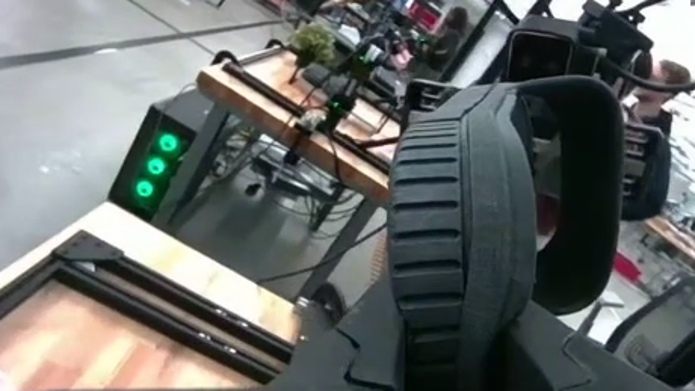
[request] How far do you reckon the point at (118, 385) is from the point at (224, 9)?
A) 5.91 metres
B) 2.76 metres
[reply] A
[request] Can you see whether the point at (327, 56) or the point at (15, 384) is farther from the camera?
A) the point at (327, 56)
B) the point at (15, 384)
[reply] A
[request] Where along the depth axis is the point at (15, 169), counting from the camera?
A) 2.17 metres
B) 3.09 metres
[reply] A
